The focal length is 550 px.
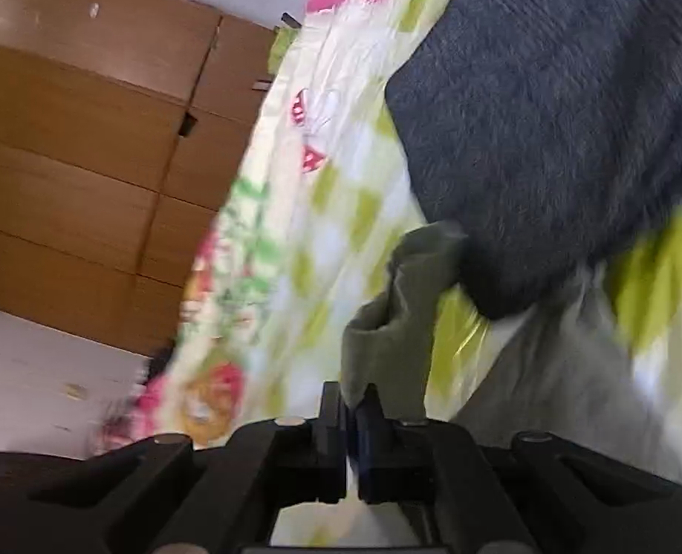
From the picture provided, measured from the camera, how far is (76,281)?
7.995 ft

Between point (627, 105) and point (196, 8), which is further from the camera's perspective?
point (196, 8)

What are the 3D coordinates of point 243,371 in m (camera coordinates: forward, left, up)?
(0.792, 0.143, -0.139)

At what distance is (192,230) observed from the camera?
2.468 meters

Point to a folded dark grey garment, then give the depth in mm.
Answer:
(596, 93), 211 mm

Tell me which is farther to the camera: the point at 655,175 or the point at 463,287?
the point at 463,287

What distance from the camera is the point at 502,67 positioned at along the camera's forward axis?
0.261 m

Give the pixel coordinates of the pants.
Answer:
[403, 315]

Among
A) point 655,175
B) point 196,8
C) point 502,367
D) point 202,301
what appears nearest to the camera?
point 655,175

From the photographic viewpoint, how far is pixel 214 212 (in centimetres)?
245.6

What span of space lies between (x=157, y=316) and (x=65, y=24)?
4.736 feet

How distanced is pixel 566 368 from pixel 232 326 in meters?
0.775

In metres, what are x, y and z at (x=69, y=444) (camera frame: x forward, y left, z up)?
(1.928, 1.074, -0.665)

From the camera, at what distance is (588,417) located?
0.199 m

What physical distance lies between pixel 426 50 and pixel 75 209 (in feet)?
7.745

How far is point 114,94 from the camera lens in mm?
2146

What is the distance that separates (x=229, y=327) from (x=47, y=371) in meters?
1.758

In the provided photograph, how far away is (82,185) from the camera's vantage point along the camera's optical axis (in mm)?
2269

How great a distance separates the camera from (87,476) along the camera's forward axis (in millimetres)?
76
